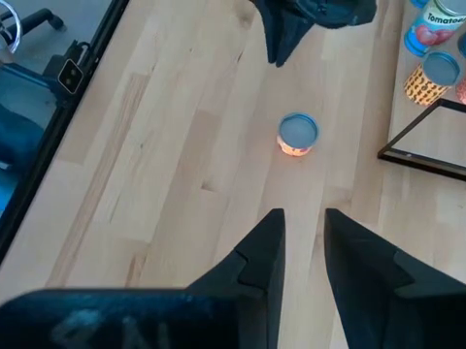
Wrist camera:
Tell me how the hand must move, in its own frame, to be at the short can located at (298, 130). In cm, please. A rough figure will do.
right 4, then down 6, then forward 40

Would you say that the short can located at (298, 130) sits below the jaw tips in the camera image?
no

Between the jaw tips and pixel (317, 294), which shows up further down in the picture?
pixel (317, 294)

